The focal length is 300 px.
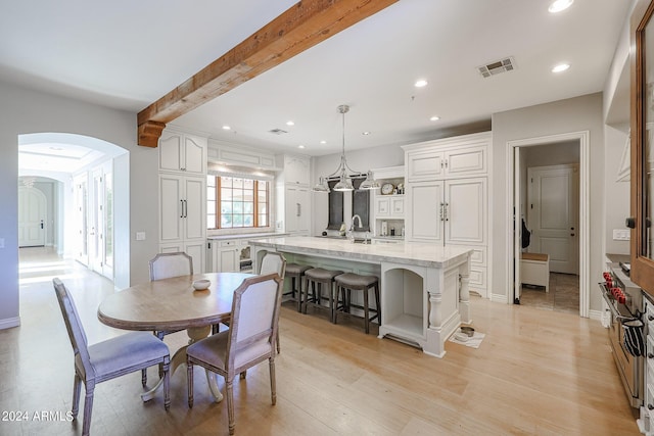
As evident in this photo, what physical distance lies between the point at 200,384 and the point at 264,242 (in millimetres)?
2120

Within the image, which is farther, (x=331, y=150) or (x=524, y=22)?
(x=331, y=150)

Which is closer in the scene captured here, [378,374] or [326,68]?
[378,374]

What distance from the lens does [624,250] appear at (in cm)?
314

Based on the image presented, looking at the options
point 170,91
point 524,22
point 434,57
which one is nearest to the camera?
point 524,22

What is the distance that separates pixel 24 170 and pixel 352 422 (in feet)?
32.7

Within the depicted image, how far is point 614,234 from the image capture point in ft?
10.4

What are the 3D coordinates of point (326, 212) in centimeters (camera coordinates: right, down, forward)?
(-1, -12, 717)

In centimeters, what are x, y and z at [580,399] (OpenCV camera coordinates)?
(178, 128, 209)

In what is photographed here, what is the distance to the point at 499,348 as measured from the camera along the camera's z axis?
285 centimetres

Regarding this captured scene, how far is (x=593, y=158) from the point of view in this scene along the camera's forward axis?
356 centimetres

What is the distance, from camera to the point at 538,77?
3133 mm

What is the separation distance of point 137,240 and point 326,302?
2.96 meters

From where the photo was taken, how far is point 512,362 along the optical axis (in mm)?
2588

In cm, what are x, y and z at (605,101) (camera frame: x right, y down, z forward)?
(308, -129, 329)

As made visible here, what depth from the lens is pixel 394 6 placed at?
2.05 metres

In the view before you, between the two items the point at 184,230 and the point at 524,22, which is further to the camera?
the point at 184,230

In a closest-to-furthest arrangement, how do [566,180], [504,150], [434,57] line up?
[434,57], [504,150], [566,180]

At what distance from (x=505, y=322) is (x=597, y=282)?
1211mm

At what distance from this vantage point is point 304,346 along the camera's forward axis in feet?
9.56

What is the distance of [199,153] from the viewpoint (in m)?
5.24

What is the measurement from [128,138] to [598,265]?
637 centimetres

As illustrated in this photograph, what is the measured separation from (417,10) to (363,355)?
9.22ft
